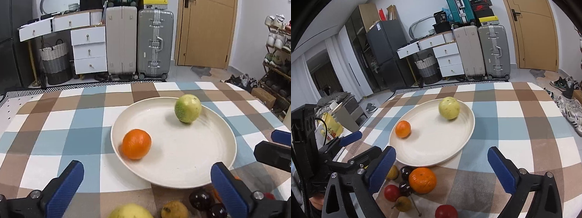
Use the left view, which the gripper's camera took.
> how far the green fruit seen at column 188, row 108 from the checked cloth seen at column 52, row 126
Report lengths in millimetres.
It comes to 309 millimetres.
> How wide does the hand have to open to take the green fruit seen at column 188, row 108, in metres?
0.059 metres or so.
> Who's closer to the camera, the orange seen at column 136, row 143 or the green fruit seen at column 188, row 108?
Closer: the orange
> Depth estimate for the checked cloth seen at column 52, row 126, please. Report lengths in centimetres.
Looks like 31.2 centimetres.
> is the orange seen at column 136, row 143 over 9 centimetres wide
no
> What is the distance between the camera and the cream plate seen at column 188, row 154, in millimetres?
Roughly 264 millimetres from the viewpoint.
